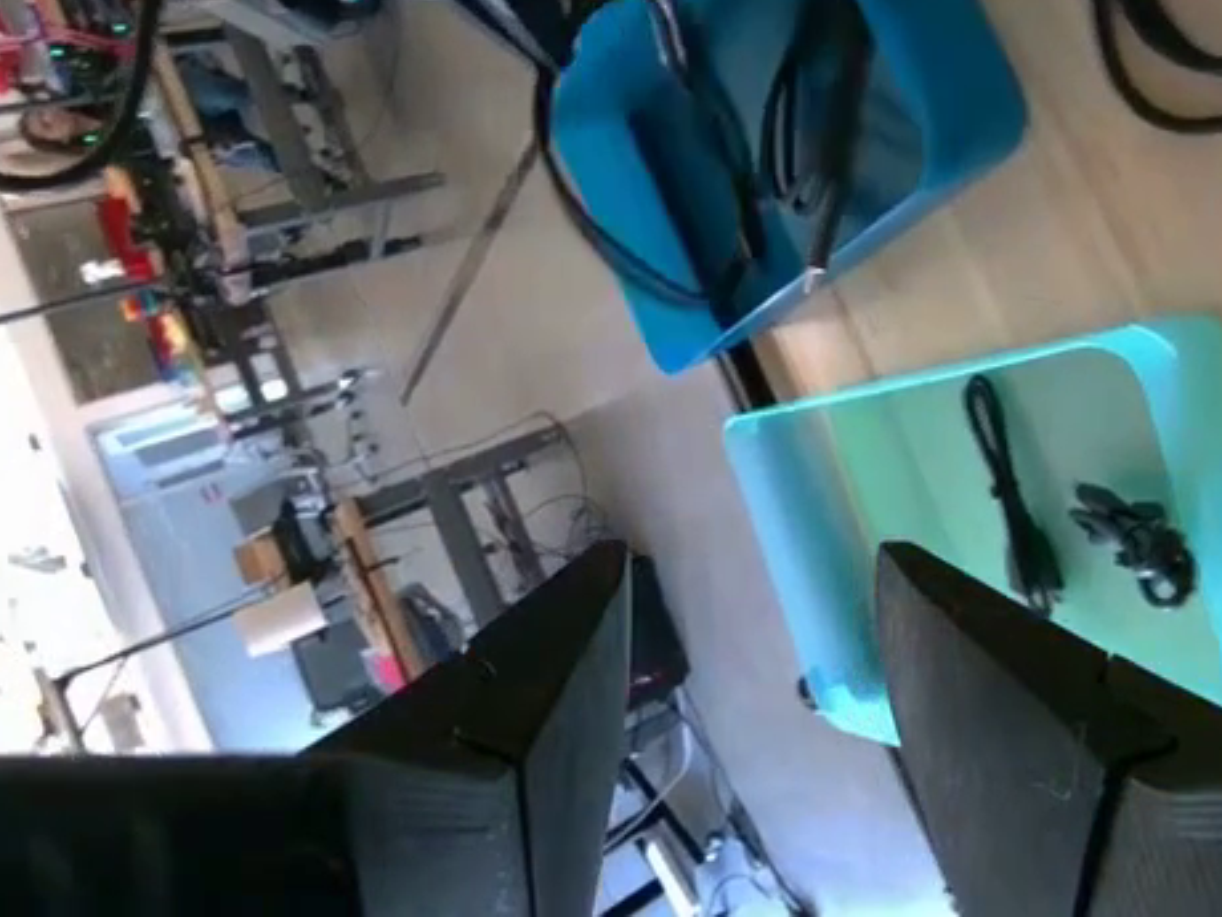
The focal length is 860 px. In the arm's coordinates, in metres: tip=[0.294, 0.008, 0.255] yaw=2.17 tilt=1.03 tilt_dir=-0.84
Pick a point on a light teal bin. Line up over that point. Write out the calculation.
Light teal bin: pixel (883, 487)
Spot straight below the gripper: right of the picture
Error right in the picture: about -0.230 m
Error up in the picture: about -0.170 m
Picture right, in the arm's axes = (cos(yaw), sin(yaw)) = (cos(2.17), sin(2.17)) = (-0.564, 0.826)
Picture up, in the arm's axes = (-sin(yaw), cos(yaw)) = (-0.826, -0.564)
Move = error right * picture right + error up * picture up = -0.230 * (-0.564, 0.826) + (-0.170) * (-0.826, -0.564) = (0.270, -0.094) m
Goal = tip + move = (0.294, 0.008) + (0.270, -0.094) = (0.564, -0.086) m
Length of the move = sqrt(0.270^2 + (-0.094)^2) = 0.286 m
Lined up before moving (within 0.02 m)? 0.286 >= 0.02, so no
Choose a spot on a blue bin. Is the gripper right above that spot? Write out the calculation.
Blue bin: pixel (941, 107)
Spot straight below the gripper: right of the picture
Error right in the picture: about -0.156 m
Error up in the picture: about 0.039 m
Picture right, in the arm's axes = (cos(yaw), sin(yaw)) = (cos(2.17), sin(2.17)) = (-0.564, 0.826)
Picture up, in the arm's axes = (-sin(yaw), cos(yaw)) = (-0.826, -0.564)
Move = error right * picture right + error up * picture up = -0.156 * (-0.564, 0.826) + 0.039 * (-0.826, -0.564) = (0.056, -0.151) m
Goal = tip + move = (0.294, 0.008) + (0.056, -0.151) = (0.350, -0.143) m
Length of the move = sqrt(0.056^2 + (-0.151)^2) = 0.161 m
Lined up (within 0.02 m)? 0.161 >= 0.02, so no
